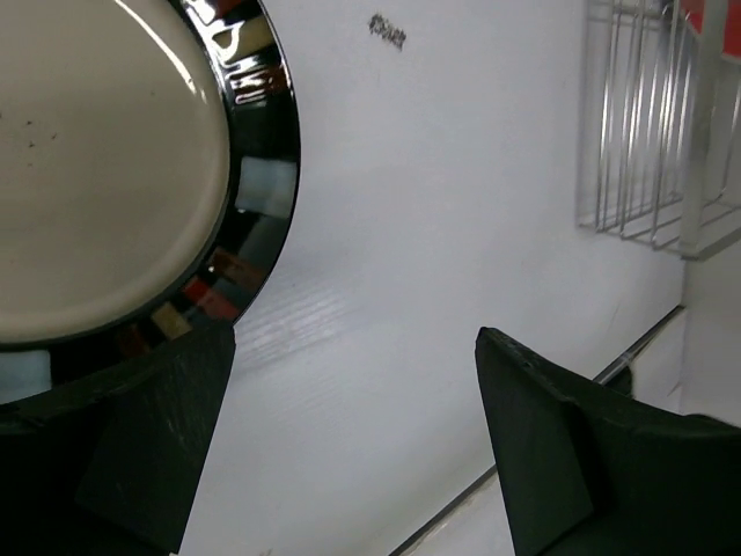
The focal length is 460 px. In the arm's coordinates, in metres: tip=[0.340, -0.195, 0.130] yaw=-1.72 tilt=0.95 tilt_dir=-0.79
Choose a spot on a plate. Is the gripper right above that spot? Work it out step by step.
Plate: pixel (151, 145)
Spot straight below the gripper: (235, 289)
Offset right in the picture ≈ -0.031 m
Offset up in the picture ≈ 0.066 m
Picture right, in the arm's axes = (cos(yaw), sin(yaw)) = (cos(-1.72), sin(-1.72)) = (-0.149, -0.989)
Picture up, in the arm's axes = (-sin(yaw), cos(yaw)) = (0.989, -0.149)
Move = offset right * picture right + offset up * picture up = -0.031 * (-0.149, -0.989) + 0.066 * (0.989, -0.149) = (0.070, 0.021) m
New position = tip + move = (0.340, -0.195) + (0.070, 0.021) = (0.410, -0.174) m
Length of the move = sqrt(0.070^2 + 0.021^2) = 0.073 m
Lined up (within 0.02 m)? 0.073 >= 0.02, so no
